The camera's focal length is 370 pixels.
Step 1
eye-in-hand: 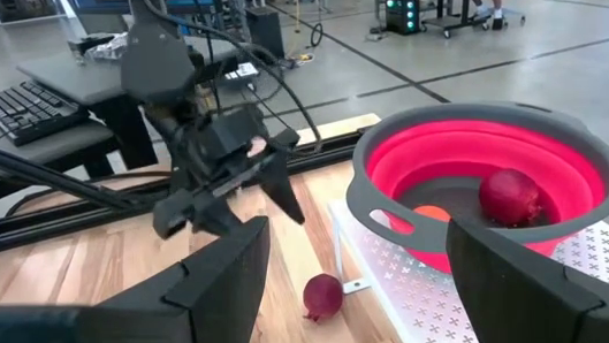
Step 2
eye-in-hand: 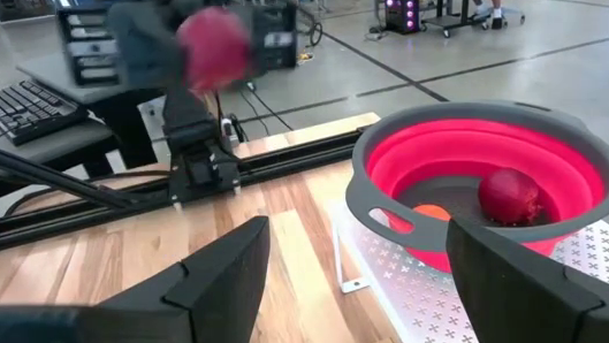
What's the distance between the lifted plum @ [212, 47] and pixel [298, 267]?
The actual distance between the lifted plum @ [212, 47] and pixel [298, 267] is close to 0.3 m.
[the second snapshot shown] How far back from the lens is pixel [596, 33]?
From where the picture was taken, pixel [596, 33] is about 3.9 m away.
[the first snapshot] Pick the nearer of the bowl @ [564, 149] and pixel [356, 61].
Comparing the bowl @ [564, 149] with pixel [356, 61], the nearer to the camera is the bowl @ [564, 149].
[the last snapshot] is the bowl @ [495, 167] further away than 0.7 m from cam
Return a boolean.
False
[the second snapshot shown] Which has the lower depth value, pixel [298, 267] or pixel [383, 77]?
Comparing how far pixel [298, 267] and pixel [383, 77] are from the camera, the nearer is pixel [298, 267].
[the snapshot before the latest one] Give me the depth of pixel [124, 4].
Measured from the camera, pixel [124, 4] is 1.0 m away.
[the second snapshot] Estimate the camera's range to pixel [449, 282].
Pixel [449, 282] appears at a camera distance of 0.3 m.
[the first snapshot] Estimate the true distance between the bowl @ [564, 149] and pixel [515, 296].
The estimated distance from pixel [515, 296] to the bowl @ [564, 149] is 0.3 m.
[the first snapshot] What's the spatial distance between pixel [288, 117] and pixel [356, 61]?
distance from pixel [288, 117] to pixel [356, 61] is roughly 1.4 m
